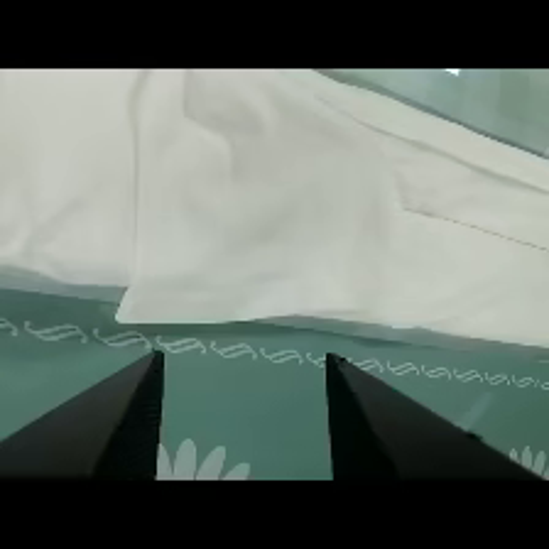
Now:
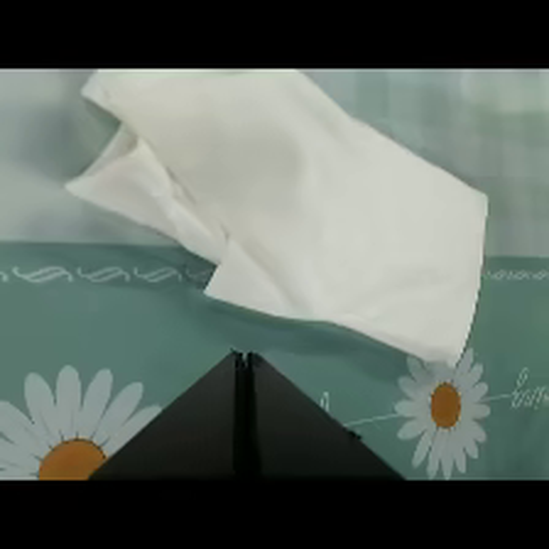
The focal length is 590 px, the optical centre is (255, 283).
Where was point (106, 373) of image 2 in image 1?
[221, 449]
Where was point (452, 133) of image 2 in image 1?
out of view
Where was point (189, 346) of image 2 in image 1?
[299, 430]
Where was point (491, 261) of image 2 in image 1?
out of view
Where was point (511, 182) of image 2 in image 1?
out of view
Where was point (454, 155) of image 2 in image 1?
out of view
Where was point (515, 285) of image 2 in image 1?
out of view
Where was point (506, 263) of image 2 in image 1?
out of view
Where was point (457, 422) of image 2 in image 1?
out of view
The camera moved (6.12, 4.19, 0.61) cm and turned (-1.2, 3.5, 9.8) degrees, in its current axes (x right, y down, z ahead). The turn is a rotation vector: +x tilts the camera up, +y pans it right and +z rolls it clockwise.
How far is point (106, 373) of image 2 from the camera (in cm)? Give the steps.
Same point in image 1: (221, 449)
Lens distortion: small
With the camera's turn undone = (221, 449) rotated by (1.2, -3.5, -9.8) degrees = (213, 443)
Shift in x = 213 - 106 = 107 px
Pixels from centre = 213 - 255 = -42 px
Depth = (focal length * move right - pixels from centre * move ahead) / shift = (590 * 6.12 - (-42) * 0.61) / 107 = (3610.8 - (-25.62)) / 107 = 3636.42 / 107 = 34.0 cm
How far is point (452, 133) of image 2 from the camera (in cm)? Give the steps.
Same point in image 1: out of view, so can't triangulate
Estimated depth: about 53.8 cm
